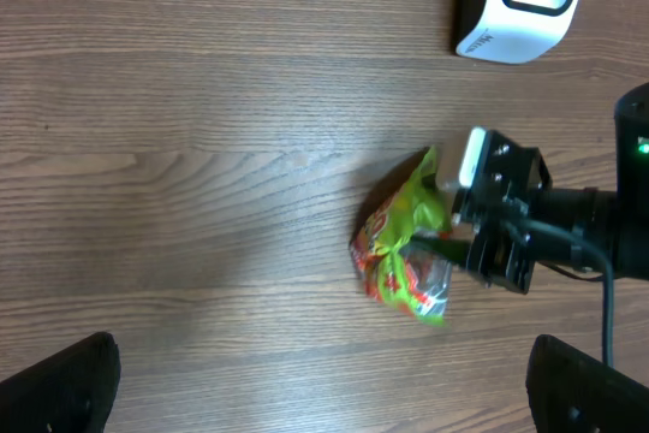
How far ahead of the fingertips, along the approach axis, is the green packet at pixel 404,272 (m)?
About 0.212 meters.
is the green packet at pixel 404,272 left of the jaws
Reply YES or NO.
NO.
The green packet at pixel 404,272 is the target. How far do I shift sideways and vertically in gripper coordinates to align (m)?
Right 0.074 meters, down 0.119 meters.
